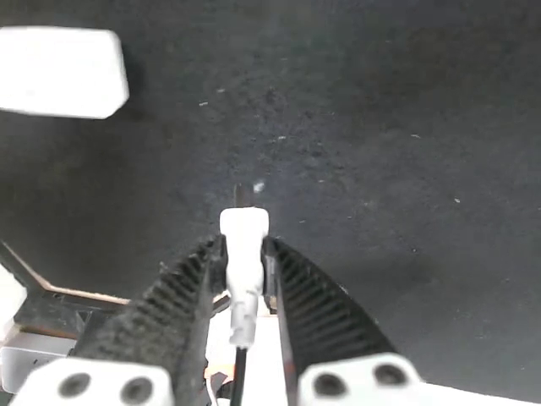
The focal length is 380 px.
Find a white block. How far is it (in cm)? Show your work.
Location: (59, 72)
Edge pixels: (64, 27), (64, 117)
Span in pixels = 117 - 27 = 90 px
Physical span ≈ 3.5 cm
Distance = focal length * physical span / span in pixels = 380 * 3.5 / 90 = 14.8 cm
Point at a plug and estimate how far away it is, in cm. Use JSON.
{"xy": [245, 222], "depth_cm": 13.0}
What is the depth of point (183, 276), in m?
0.108
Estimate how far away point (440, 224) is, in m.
0.202
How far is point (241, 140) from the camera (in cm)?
17.8
